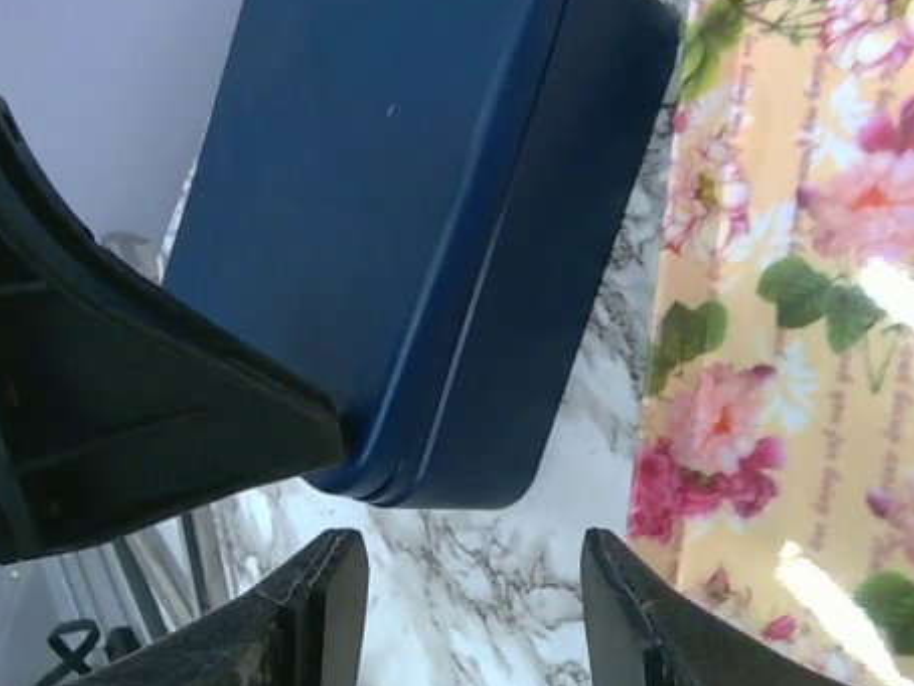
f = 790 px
Relative to the blue box seen at (x=431, y=121), the floral cloth seen at (x=888, y=453) is, in the camera's directions, 0.117 meters right, 0.097 meters down and 0.035 meters back.
In this photo, the way the floral cloth seen at (x=888, y=453) must go, left or right, to reach the blue lid is left.
In image terms, the vertical direction the blue lid must move to reach the floral cloth seen at (x=888, y=453) is down.
